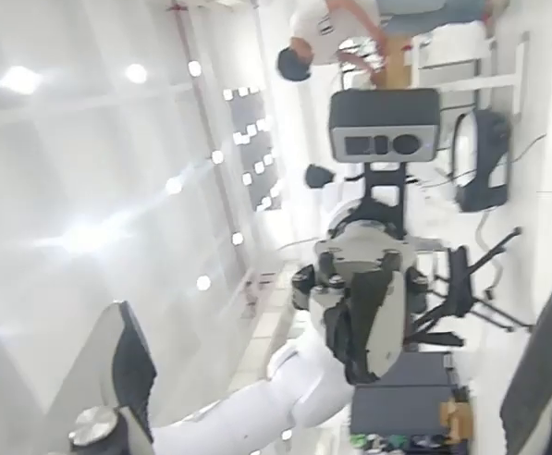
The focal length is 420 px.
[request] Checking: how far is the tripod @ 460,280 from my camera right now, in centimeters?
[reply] roughly 250.3 centimeters
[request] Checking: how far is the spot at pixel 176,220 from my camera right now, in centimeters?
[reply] roughly 594.5 centimeters
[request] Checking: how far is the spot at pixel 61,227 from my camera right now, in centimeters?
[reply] roughly 492.8 centimeters
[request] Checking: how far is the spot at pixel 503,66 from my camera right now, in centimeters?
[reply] roughly 266.9 centimeters
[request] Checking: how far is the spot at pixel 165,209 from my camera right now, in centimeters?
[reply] roughly 587.9 centimeters
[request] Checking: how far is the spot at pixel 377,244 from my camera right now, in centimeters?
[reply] roughly 27.8 centimeters
